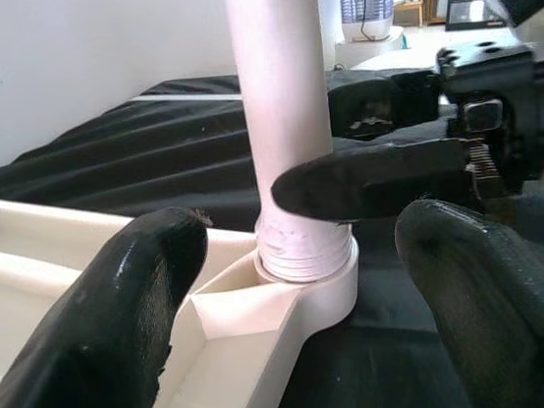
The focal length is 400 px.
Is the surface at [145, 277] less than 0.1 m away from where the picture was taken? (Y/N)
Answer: Y
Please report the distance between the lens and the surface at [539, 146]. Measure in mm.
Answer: That's 142 mm.
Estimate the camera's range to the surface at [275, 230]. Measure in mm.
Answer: 216 mm or so.
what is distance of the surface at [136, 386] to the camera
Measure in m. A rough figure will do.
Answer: 0.06 m from the camera.
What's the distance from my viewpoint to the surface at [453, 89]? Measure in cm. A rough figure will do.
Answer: About 15 cm.
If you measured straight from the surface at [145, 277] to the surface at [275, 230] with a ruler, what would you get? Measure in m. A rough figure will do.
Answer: My estimate is 0.15 m.
